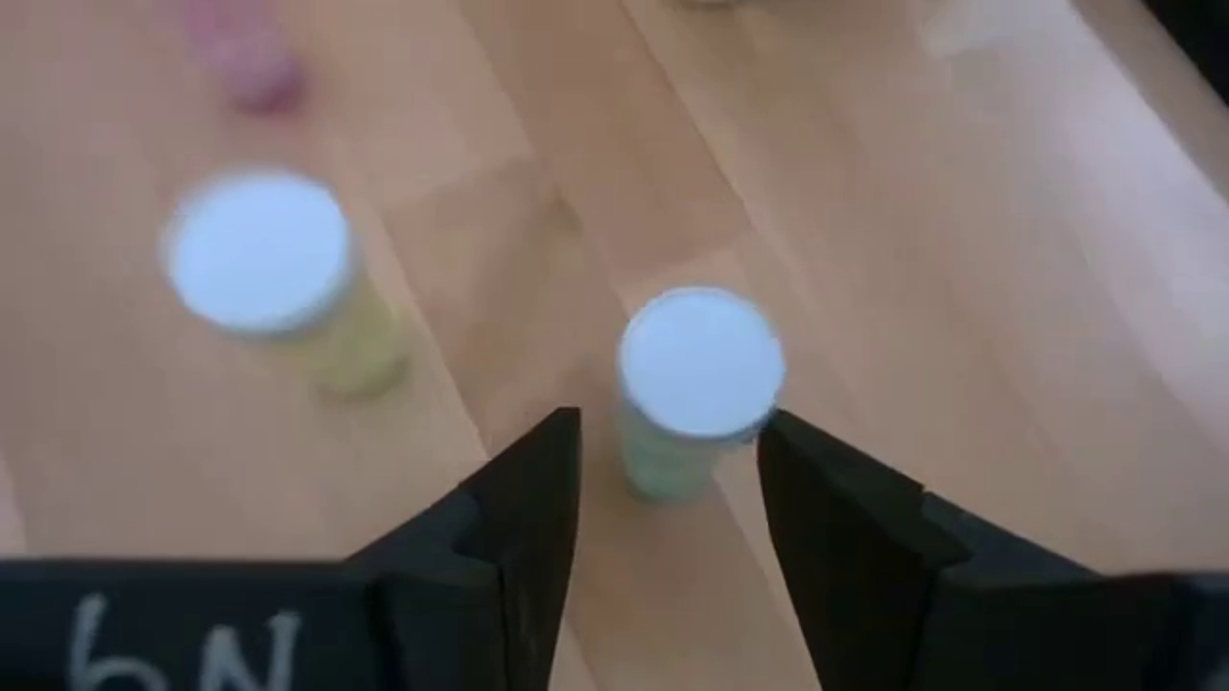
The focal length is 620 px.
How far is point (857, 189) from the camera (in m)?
0.19
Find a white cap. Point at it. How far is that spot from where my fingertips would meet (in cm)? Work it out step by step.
Where the fingertips would meet: pixel (675, 452), depth ≈ 10.9 cm
White cap: pixel (701, 357), depth ≈ 10.2 cm
Ahead = object depth - fingertip depth = 10.2 - 10.9 = -0.7 cm
Right of the fingertips ≈ 0.4 cm
Down from the fingertips ≈ -1.7 cm
Straight-line distance = sqrt(ahead^2 + right^2 + down^2) = sqrt((-0.7)^2 + 0.4^2 + (-1.7)^2) = 1.9 cm
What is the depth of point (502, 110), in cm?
18.2
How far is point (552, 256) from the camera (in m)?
0.17
